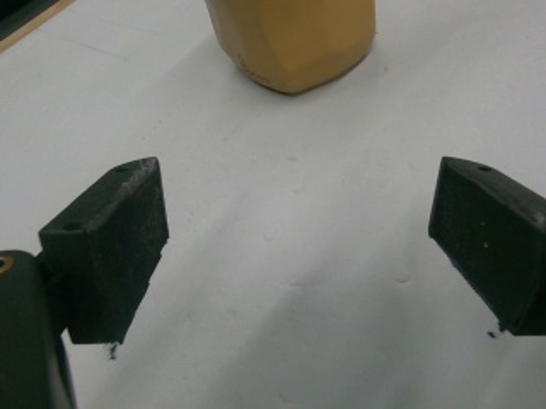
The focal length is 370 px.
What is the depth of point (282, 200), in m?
0.150
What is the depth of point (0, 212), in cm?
19.5
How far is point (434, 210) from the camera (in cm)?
10.3
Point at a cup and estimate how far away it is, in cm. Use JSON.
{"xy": [290, 40], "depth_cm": 16.0}
